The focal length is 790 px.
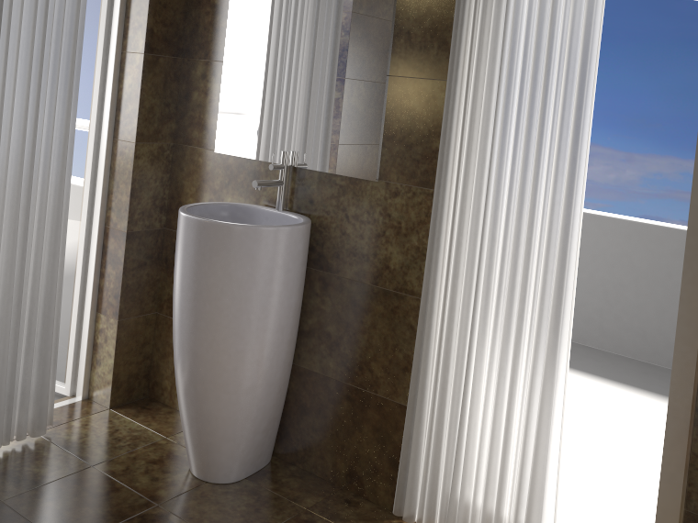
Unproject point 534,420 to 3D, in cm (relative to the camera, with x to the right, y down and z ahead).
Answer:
(54, 45, 247)

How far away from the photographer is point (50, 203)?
2815mm

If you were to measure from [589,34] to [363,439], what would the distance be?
154 centimetres

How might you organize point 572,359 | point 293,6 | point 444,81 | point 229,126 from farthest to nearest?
1. point 572,359
2. point 229,126
3. point 293,6
4. point 444,81

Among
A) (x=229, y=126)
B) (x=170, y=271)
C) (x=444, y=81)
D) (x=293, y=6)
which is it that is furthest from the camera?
(x=170, y=271)

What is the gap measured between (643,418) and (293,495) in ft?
6.32

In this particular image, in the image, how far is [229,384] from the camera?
2694mm

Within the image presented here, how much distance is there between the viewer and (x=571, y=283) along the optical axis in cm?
236

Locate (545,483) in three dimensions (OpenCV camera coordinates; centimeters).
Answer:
(56, 62, 246)

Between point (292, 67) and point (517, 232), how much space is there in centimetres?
104

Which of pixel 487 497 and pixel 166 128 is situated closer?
pixel 487 497

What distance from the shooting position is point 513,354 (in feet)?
8.06

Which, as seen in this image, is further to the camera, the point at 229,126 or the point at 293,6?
the point at 229,126

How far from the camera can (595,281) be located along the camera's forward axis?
16.3 ft

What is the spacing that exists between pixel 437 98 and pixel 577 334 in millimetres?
2921

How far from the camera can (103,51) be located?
10.1 ft

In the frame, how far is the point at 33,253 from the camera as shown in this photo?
111 inches

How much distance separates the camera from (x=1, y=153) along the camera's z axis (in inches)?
103

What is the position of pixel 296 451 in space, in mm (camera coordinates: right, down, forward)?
(-193, 667, 3041)

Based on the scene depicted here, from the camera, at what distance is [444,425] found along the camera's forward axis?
262cm

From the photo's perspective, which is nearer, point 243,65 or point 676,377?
point 676,377

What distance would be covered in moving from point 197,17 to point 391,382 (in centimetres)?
160

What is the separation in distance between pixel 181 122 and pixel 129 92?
0.81ft
